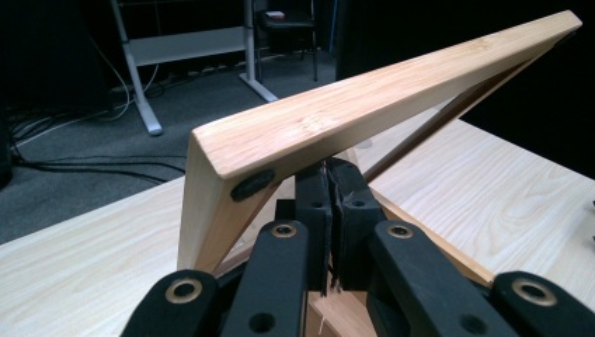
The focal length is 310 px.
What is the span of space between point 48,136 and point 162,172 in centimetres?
73.3

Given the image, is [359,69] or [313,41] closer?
[359,69]

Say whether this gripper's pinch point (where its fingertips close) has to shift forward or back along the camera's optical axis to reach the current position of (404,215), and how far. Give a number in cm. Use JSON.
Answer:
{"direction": "forward", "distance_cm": 21.1}

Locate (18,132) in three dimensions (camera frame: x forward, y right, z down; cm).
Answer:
(162.6, -149.9, -19.4)

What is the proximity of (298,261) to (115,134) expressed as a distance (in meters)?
1.899

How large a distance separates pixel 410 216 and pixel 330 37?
2667 mm

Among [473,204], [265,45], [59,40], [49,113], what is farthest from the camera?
[265,45]

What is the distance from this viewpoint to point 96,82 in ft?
5.300

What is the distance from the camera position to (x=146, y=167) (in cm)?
145.8

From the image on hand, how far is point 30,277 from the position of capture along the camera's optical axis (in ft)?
1.077

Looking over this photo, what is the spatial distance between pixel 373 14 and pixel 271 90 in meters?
0.991

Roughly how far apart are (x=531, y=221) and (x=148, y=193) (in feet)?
1.823

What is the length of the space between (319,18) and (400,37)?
5.117ft

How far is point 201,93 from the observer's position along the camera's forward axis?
210.8cm

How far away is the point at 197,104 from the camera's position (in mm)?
1983

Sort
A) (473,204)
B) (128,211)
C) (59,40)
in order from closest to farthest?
(128,211)
(473,204)
(59,40)

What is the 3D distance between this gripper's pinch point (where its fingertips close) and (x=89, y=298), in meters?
0.328

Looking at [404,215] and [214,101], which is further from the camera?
[214,101]

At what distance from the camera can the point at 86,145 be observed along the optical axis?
5.161ft

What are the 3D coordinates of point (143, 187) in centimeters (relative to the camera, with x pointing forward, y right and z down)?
(135.6, -68.7, 8.3)

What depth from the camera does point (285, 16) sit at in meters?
2.253

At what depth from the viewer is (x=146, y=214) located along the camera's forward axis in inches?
16.06

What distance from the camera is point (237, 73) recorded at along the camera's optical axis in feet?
7.963

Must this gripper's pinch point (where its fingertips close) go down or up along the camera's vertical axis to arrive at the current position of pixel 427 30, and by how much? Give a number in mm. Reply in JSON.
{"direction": "up", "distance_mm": 555}

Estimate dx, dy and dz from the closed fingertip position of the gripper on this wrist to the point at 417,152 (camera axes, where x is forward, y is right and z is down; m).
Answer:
(0.443, 0.210, -0.037)

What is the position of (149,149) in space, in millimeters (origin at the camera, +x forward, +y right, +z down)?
(1576, -769, -100)

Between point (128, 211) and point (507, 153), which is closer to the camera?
point (128, 211)
